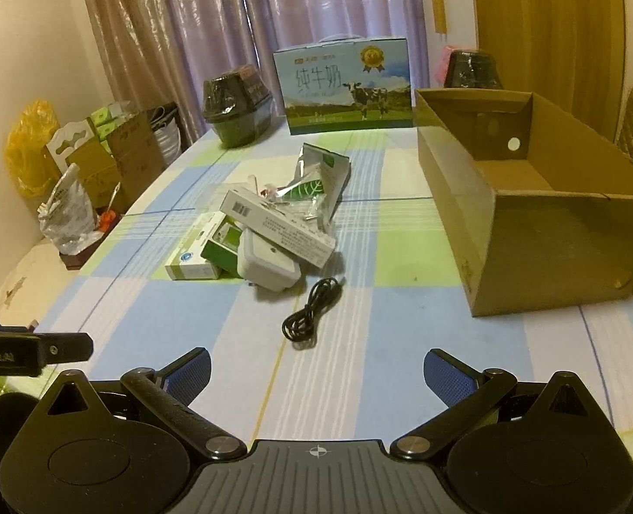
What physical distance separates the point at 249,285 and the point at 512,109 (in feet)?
1.598

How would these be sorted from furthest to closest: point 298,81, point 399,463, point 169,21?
1. point 169,21
2. point 298,81
3. point 399,463

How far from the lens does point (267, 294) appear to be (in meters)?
0.344

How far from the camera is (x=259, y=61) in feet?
4.634

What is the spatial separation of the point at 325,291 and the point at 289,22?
5.009 ft

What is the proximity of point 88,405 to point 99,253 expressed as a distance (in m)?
0.543

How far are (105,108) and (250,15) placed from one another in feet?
2.723

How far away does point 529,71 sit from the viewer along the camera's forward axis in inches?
24.22

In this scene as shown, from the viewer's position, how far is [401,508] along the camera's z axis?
0.039m

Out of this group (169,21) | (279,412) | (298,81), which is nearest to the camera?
(279,412)

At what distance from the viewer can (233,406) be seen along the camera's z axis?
247 millimetres

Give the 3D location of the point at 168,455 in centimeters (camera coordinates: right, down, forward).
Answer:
(-2.8, 3.7, 4.8)

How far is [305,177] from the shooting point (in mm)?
437

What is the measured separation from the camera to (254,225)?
1.090 feet

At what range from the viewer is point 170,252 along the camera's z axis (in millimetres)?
443

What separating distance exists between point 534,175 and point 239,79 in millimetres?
611

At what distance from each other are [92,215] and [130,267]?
0.908 m

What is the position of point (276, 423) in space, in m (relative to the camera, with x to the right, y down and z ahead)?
(-0.032, 0.130, 0.230)

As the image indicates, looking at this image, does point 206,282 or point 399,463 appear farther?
point 206,282

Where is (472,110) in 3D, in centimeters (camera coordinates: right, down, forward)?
(24.8, -23.8, 44.1)

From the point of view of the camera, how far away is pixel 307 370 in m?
0.265

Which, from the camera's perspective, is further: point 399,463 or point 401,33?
point 401,33
